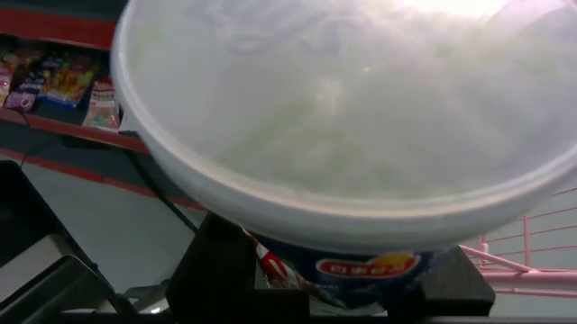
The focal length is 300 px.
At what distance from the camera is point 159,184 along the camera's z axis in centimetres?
122.0

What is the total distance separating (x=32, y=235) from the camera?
506 mm

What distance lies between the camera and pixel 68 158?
1326 millimetres

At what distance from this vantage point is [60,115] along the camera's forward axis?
2.994 ft

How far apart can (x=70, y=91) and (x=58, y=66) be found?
13.9 centimetres

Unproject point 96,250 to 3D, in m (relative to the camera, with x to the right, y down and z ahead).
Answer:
(-0.809, 0.377, 1.266)

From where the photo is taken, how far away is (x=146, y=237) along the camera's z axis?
4.115ft

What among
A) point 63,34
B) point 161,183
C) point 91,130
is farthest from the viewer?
point 161,183

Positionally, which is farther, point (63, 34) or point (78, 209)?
point (78, 209)

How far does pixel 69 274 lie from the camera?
48.9 centimetres

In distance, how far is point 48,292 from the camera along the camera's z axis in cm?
45.1

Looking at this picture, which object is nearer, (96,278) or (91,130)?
(96,278)

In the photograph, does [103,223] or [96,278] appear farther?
[103,223]

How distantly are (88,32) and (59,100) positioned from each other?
0.619 meters

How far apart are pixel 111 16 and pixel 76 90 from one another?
2.095ft

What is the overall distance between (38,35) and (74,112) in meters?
0.515

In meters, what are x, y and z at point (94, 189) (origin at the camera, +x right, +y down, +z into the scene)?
(-0.888, 0.124, 1.370)

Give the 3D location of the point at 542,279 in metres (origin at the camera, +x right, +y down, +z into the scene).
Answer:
(0.322, 0.147, 0.372)

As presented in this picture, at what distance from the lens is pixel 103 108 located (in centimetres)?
87.7

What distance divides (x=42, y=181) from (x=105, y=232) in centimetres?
46.3

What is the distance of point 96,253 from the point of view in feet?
4.134

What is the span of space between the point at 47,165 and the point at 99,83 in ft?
2.416

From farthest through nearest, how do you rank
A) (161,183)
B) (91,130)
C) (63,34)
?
(161,183) > (91,130) > (63,34)
